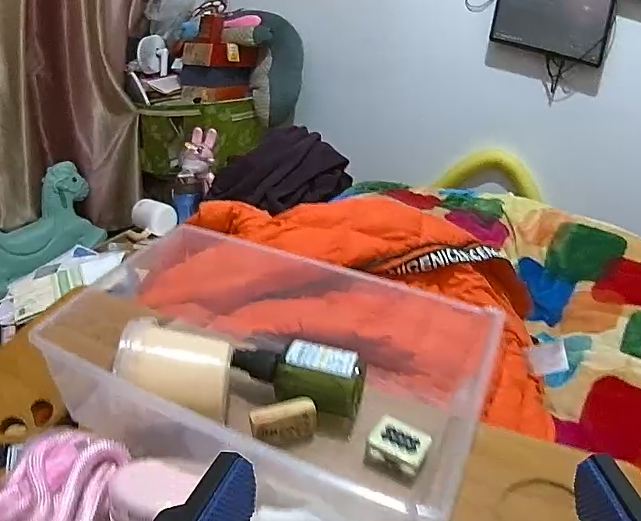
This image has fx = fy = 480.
Q1. From the camera, how far is the spot at pixel (32, 189)? Answer in a sentence.
A1. The spot at pixel (32, 189) lies at roughly 1.743 metres from the camera.

Q2. Check whether the distance from the camera to the small pale block at (397, 443) is below 0.5 metres. Reply YES or NO. Write "n/a" for anything that's not in the picture.
A2. YES.

Q3. From the camera, how far is the spot at pixel (358, 394)? Answer in a sentence.
A3. The distance between the lens and the spot at pixel (358, 394) is 0.290 metres.

